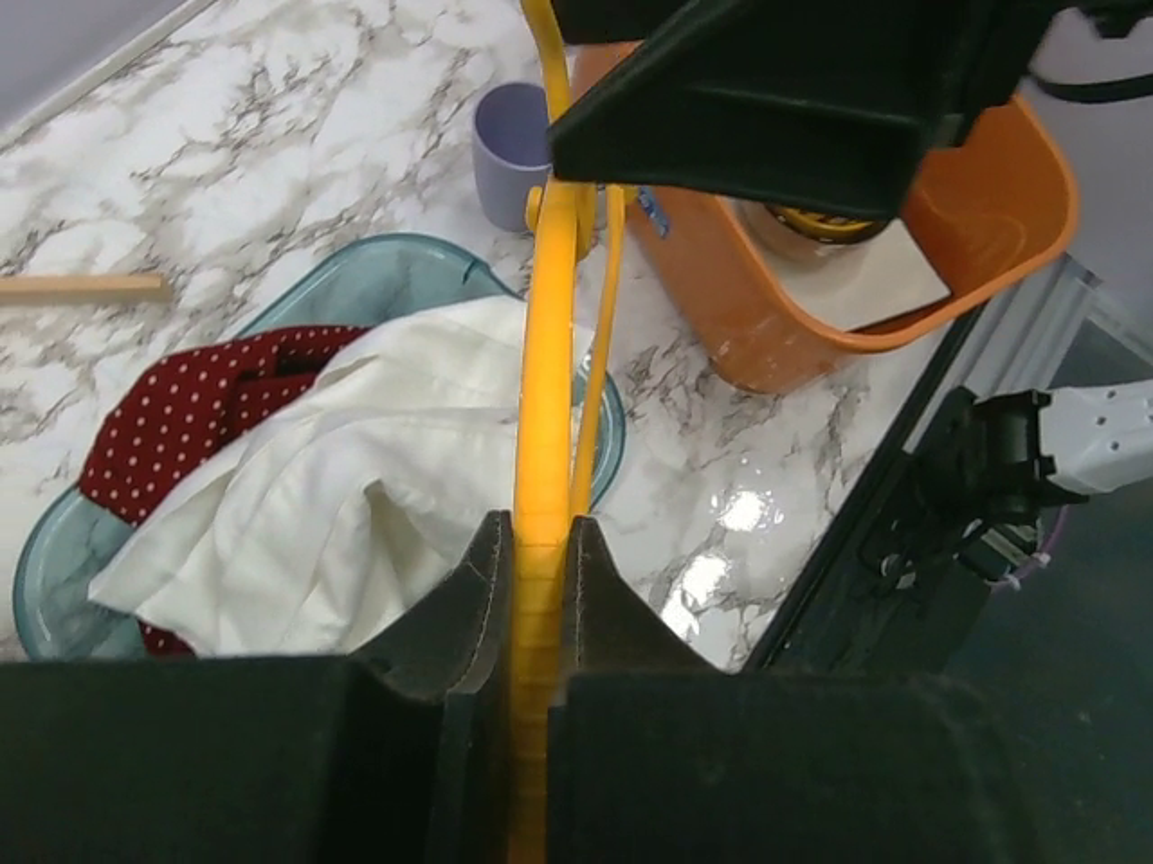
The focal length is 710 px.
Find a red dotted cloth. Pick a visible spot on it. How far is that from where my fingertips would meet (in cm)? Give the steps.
Where the fingertips would meet: at (550, 529), depth: about 14.9 cm
Red dotted cloth: at (182, 405), depth: about 39.0 cm
Ahead = object depth - fingertip depth = 39.0 - 14.9 = 24.1 cm
Right of the fingertips: about -21.5 cm
Down from the fingertips: about -3.8 cm
Straight-line distance = sqrt(ahead^2 + right^2 + down^2) = sqrt(24.1^2 + (-21.5)^2 + (-3.8)^2) = 32.5 cm
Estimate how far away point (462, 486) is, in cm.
36.9
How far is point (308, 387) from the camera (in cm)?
44.0
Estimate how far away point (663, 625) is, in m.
0.087
